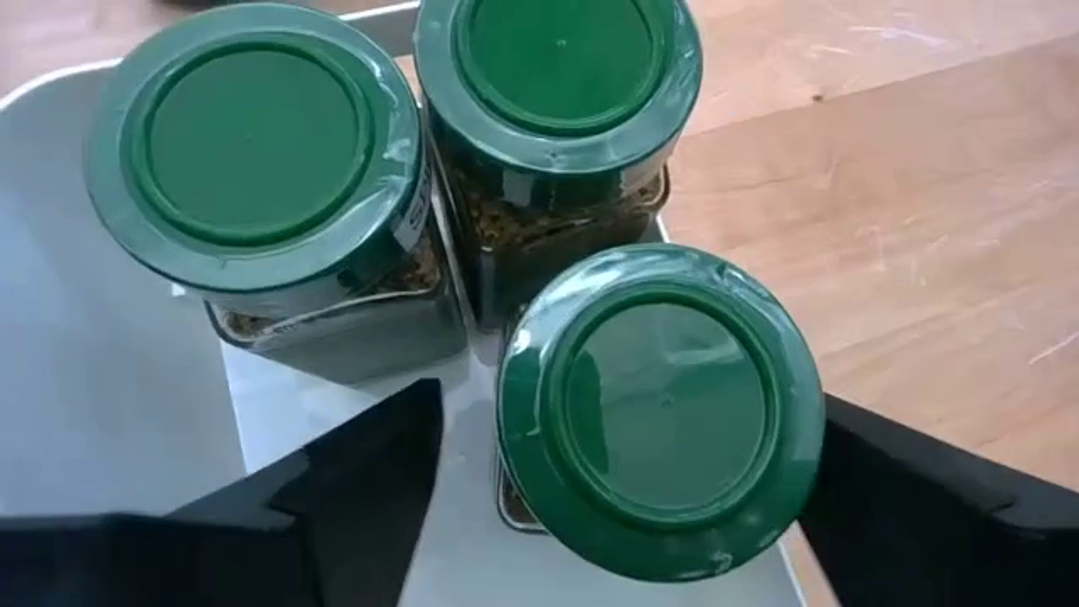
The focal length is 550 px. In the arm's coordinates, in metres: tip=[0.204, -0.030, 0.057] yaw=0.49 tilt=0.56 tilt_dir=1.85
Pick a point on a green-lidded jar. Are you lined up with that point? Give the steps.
Green-lidded jar: at (661, 397)
Spot straight below the gripper: (594, 404)
Offset right in the image ≈ 0.001 m
Offset up in the image ≈ 0.000 m
Image right, in the arm's axes = (cos(yaw), sin(yaw)) = (cos(0.49), sin(0.49)) = (0.882, 0.471)
Image up, in the arm's axes = (-sin(yaw), cos(yaw)) = (-0.471, 0.882)
Move = offset right · image right + offset up · image up = 0.001 · (0.882, 0.471) + 0.000 · (-0.471, 0.882) = (0.001, 0.000) m
Target = tip + move = (0.204, -0.030) + (0.001, 0.000) = (0.205, -0.030) m
Length of the move = √(0.001² + 0.000²) = 0.001 m
Lined up (within 0.02 m)? 0.001 < 0.02, so yes
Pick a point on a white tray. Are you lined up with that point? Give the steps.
White tray: at (230, 403)
Spot straight below the gripper: (594, 404)
Offset right in the image ≈ -0.100 m
Offset up in the image ≈ 0.002 m
Image right, in the arm's axes = (cos(yaw), sin(yaw)) = (cos(0.49), sin(0.49)) = (0.882, 0.471)
Image up, in the arm's axes = (-sin(yaw), cos(yaw)) = (-0.471, 0.882)
Move = offset right · image right + offset up · image up = -0.100 · (0.882, 0.471) + 0.002 · (-0.471, 0.882) = (-0.089, -0.045) m
Target = tip + move = (0.204, -0.030) + (-0.089, -0.045) = (0.115, -0.075) m
Length of the move = √((-0.089)² + (-0.045)²) = 0.100 m
Lined up (within 0.02 m)? 0.100 ≥ 0.02, so no
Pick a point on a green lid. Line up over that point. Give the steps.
Green lid: at (257, 161)
Spot straight below the gripper: (594, 404)
Offset right in the image ≈ -0.054 m
Offset up in the image ≈ 0.032 m
Image right, in the arm's axes = (cos(yaw), sin(yaw)) = (cos(0.49), sin(0.49)) = (0.882, 0.471)
Image up, in the arm's axes = (-sin(yaw), cos(yaw)) = (-0.471, 0.882)
Move = offset right · image right + offset up · image up = -0.054 · (0.882, 0.471) + 0.032 · (-0.471, 0.882) = (-0.063, 0.003) m
Target = tip + move = (0.204, -0.030) + (-0.063, 0.003) = (0.141, -0.027) m
Length of the move = √((-0.063)² + 0.003²) = 0.063 m
Already lined up (within 0.02 m)? 0.063 ≥ 0.02, so no
